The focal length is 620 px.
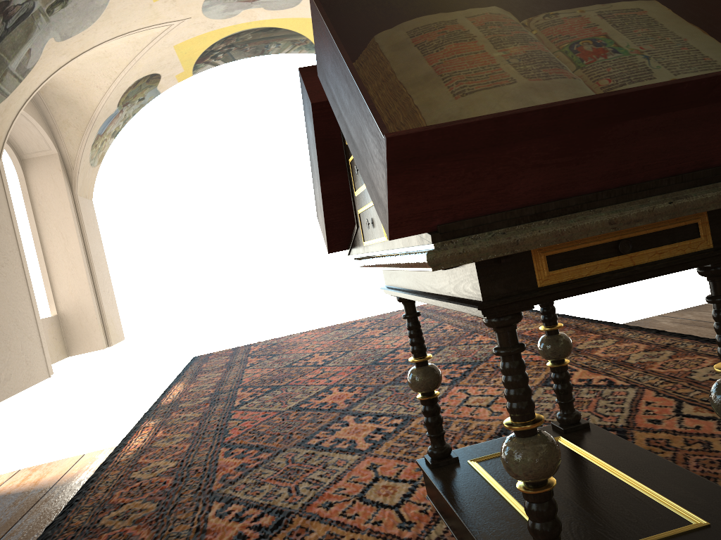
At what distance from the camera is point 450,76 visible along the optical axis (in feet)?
4.56

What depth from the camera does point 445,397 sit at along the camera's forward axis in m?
4.56

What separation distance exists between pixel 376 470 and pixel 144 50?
47.5 ft

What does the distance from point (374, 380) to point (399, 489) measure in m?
2.55

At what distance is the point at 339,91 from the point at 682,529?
5.30 ft

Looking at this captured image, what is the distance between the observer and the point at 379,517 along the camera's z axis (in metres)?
2.78

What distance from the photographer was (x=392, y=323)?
30.5 feet

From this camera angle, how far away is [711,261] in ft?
5.31

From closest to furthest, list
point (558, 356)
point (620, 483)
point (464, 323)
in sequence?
point (620, 483) < point (558, 356) < point (464, 323)

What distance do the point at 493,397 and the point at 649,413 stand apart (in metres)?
1.14

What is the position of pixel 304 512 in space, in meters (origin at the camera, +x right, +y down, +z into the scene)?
(-0.27, 1.12, 3.02)

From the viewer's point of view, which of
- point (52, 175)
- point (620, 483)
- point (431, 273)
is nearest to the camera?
point (431, 273)

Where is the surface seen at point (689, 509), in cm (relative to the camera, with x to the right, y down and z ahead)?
(104, 72, 197)

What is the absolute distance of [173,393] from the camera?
23.6 feet

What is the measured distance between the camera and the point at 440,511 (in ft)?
8.75

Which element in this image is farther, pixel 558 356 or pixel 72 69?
pixel 72 69

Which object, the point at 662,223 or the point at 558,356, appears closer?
the point at 662,223

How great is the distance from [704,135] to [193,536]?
275 centimetres

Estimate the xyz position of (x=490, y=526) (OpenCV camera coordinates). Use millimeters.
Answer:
(443, 835, 2128)

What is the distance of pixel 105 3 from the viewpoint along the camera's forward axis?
12.1 meters

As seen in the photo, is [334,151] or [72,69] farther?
[72,69]

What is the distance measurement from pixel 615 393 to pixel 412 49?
3020mm

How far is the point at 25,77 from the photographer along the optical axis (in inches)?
467
